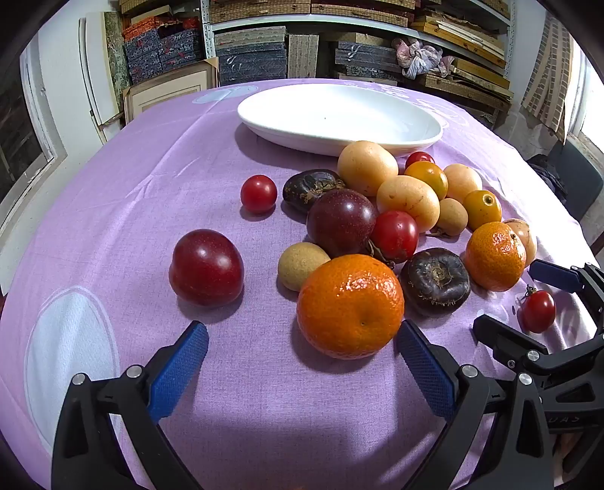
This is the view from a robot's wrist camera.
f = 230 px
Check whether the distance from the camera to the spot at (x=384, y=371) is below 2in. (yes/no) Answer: no
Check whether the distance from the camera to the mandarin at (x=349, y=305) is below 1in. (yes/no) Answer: no
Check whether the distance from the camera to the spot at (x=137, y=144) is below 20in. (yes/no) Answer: yes
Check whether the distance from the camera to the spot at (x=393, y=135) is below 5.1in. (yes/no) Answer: no
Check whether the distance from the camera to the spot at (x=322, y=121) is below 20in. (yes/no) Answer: yes
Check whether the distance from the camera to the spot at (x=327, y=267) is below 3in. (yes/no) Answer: no
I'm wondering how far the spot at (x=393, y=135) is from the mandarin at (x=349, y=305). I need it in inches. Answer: around 10.2in
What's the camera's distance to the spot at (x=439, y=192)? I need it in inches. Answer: around 5.9in
